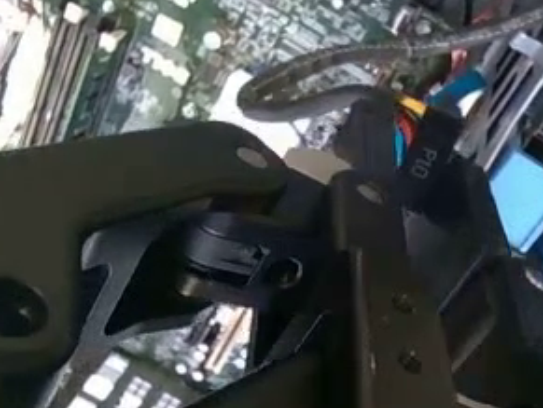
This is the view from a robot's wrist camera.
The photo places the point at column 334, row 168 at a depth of 0.127 metres.
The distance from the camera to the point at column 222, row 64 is 0.370 metres.
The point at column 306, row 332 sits 0.099 metres from the camera.
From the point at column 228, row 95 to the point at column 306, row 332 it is 0.281 metres.
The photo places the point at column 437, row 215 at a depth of 0.145 metres.
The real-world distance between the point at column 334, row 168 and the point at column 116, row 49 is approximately 0.274 metres.
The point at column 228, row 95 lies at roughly 0.370 metres from the camera.
